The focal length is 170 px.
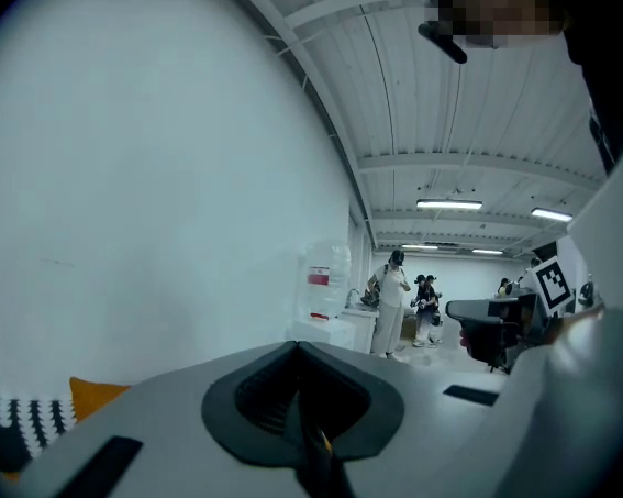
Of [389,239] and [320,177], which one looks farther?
[389,239]

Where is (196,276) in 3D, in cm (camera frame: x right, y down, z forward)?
(-40.7, 9.3, 50.6)

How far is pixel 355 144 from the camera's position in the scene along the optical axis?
2056mm

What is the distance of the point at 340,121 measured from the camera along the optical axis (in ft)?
4.998

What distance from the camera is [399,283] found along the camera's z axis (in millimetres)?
2168

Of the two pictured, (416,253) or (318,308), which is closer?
(318,308)

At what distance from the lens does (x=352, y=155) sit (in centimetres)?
201.1

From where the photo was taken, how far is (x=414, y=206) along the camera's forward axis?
332.9cm

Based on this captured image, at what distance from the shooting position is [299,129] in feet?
3.838

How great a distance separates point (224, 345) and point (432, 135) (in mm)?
2794

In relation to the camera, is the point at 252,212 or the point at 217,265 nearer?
the point at 217,265

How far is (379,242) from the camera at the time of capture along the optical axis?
15.122 feet

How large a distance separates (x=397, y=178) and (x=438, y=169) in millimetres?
685

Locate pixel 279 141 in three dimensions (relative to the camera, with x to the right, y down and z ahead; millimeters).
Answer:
(-188, -681, 946)

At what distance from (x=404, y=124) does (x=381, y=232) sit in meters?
3.297

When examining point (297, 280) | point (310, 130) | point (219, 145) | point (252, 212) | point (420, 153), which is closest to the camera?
point (219, 145)

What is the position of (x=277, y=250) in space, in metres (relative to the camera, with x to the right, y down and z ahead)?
(-0.195, 0.005, 0.940)

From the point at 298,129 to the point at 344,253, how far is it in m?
1.013

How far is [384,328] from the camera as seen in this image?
209.6 cm

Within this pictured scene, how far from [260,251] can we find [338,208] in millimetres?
1482

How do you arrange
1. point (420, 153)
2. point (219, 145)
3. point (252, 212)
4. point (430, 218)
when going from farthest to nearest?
point (430, 218), point (420, 153), point (252, 212), point (219, 145)

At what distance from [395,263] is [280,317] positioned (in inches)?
73.70

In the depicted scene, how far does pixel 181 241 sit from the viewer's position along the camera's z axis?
1.513 feet
